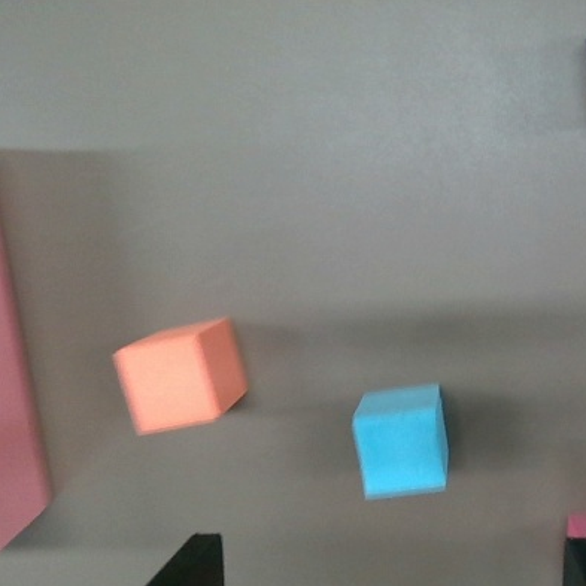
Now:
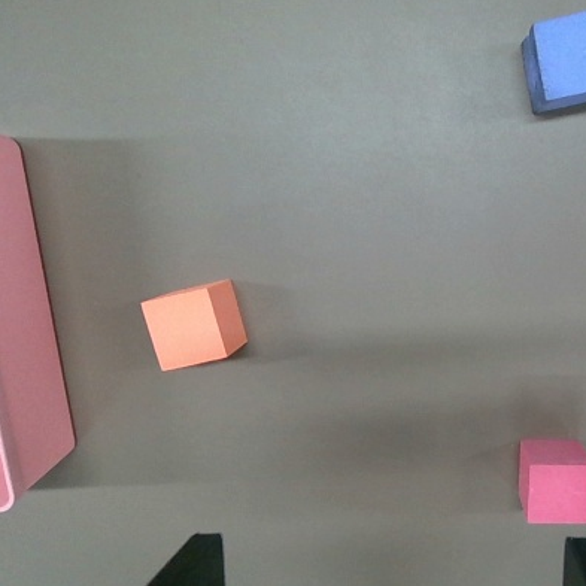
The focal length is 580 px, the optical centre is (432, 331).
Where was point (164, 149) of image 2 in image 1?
[152, 164]
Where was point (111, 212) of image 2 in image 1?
[90, 237]
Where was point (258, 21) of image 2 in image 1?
[265, 10]
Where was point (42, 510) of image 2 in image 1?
[13, 576]
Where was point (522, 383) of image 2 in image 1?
[574, 450]
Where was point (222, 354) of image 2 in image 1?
[214, 410]
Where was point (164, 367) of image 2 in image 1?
[144, 428]
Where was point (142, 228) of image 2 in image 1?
[126, 257]
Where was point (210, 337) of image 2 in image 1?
[200, 391]
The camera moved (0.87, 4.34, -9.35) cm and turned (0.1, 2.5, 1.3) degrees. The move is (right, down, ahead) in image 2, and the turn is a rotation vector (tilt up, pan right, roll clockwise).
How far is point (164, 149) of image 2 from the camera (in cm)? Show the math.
Match in image 1: (152, 164)
Lens distortion: small
Corrected for the turn = (152, 164) rotated by (-0.1, -2.5, -1.3) degrees = (116, 168)
Shift in x = 116 - 164 = -48 px
Pixels from centre = 116 - 432 = -316 px
Depth = (focal length * move right - pixels from centre * move ahead) / shift = (580 * 0.87 - (-316) * (-9.35)) / (-48) = (504.6 - 2954.6) / (-48) = -2450 / (-48) = 51.0 cm
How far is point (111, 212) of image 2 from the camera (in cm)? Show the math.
Match in image 1: (90, 237)
Lens distortion: small
Corrected for the turn = (90, 237) rotated by (-0.1, -2.5, -1.3) degrees = (53, 244)
Shift in x = 53 - 111 = -58 px
Pixels from centre = 53 - 432 = -379 px
Depth = (focal length * move right - pixels from centre * move ahead) / shift = (580 * 0.87 - (-379) * (-9.35)) / (-58) = (504.6 - 3543.65) / (-58) = -3039.05 / (-58) = 52.4 cm
